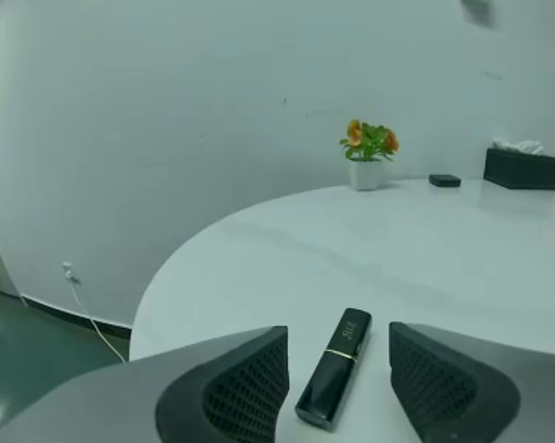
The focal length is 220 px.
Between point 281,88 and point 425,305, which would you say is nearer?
point 425,305

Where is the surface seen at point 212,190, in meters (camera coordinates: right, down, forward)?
(-0.194, -0.092, 0.685)

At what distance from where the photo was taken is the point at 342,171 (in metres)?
0.575

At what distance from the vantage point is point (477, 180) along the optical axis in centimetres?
47.4

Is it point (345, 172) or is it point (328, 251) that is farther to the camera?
point (345, 172)

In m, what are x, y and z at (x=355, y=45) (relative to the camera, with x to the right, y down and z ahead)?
(0.168, -0.449, 0.453)

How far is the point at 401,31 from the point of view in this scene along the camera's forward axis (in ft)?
1.338

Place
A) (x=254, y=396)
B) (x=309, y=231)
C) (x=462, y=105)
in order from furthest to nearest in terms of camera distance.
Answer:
(x=462, y=105)
(x=309, y=231)
(x=254, y=396)

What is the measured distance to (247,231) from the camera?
346 millimetres

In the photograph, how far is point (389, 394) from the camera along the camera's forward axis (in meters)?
0.098

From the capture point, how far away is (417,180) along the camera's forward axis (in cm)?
52.2

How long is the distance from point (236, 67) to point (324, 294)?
1.997 ft

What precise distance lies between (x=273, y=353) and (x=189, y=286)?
0.579 ft

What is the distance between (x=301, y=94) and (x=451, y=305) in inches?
22.24

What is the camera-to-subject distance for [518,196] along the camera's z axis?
32.6cm

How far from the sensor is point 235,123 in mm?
598

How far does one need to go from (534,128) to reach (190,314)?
3.107ft

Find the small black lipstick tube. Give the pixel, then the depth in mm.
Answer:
(333, 366), 109 mm
